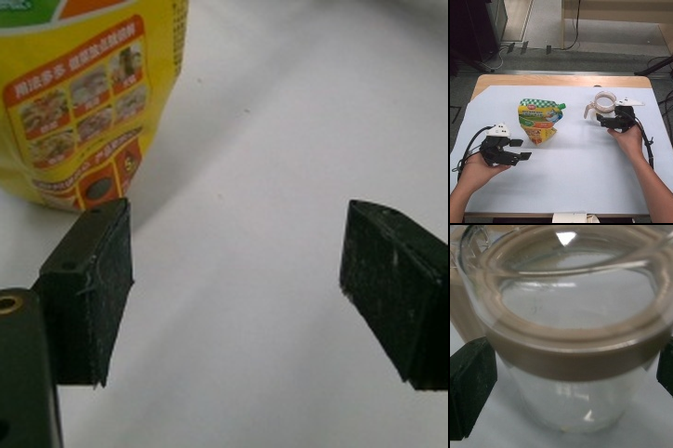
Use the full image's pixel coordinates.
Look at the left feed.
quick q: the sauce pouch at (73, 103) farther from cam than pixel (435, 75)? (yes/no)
no
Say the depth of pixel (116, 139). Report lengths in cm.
15.8 cm
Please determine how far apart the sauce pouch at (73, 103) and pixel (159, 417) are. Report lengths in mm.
121 mm
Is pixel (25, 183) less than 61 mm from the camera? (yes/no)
no
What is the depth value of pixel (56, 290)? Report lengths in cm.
7.2 cm
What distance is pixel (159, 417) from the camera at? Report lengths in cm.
15.7 cm
